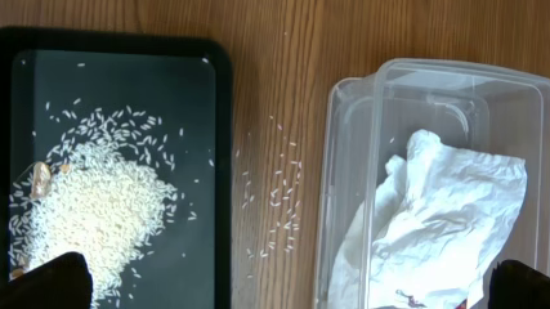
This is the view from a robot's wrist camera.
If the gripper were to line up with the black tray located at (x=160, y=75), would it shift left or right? Left!
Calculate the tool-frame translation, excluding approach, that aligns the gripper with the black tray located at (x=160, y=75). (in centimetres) Shift 11.8 cm to the left and 4.8 cm down.
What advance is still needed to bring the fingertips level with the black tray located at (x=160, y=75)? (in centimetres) 28.6 cm or so.
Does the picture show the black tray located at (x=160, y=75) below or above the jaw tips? The black tray located at (x=160, y=75) appears above the jaw tips in the picture.
